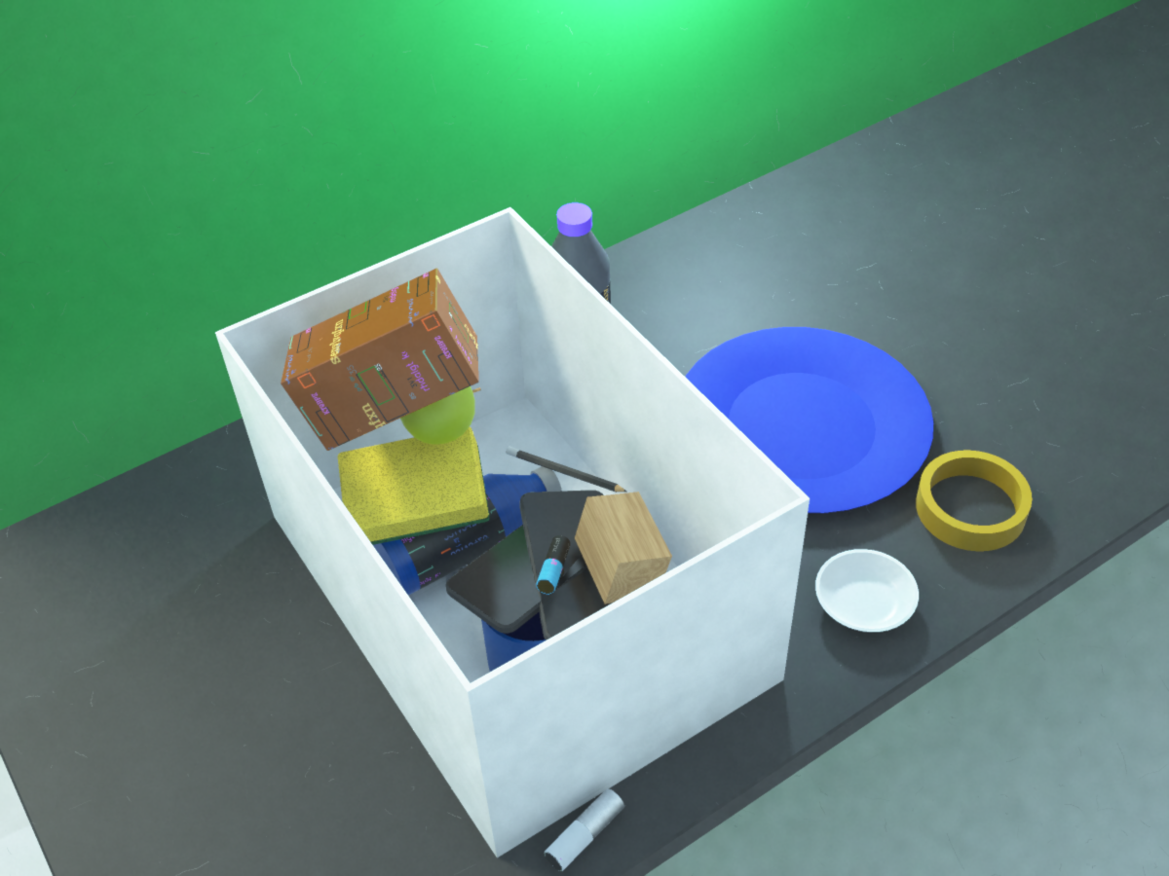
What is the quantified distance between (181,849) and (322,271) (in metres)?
0.62

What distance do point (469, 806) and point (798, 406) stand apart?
491 mm

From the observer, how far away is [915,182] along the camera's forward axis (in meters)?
1.47

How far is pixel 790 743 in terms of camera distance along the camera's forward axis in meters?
1.01

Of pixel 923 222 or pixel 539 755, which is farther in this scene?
pixel 923 222

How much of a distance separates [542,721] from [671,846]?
6.86 inches

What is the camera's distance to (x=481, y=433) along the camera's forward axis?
48.37 inches

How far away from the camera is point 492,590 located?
39.09 inches

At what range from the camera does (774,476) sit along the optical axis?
2.961 ft

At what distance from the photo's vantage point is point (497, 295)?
1152mm

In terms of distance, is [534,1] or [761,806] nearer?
[534,1]

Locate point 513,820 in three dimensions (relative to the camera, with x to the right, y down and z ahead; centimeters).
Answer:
(-4.9, 26.5, 93.1)

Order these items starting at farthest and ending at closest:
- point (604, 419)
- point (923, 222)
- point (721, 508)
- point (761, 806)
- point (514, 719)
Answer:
point (761, 806)
point (923, 222)
point (604, 419)
point (721, 508)
point (514, 719)

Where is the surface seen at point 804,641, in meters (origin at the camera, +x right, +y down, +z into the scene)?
(0.175, 0.162, 1.069)

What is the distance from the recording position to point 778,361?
127.2cm

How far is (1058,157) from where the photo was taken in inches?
58.61

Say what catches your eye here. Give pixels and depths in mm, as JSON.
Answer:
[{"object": "plate", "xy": [821, 411], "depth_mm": 1233}, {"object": "block", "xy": [621, 544], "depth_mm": 963}]

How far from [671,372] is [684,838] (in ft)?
1.11
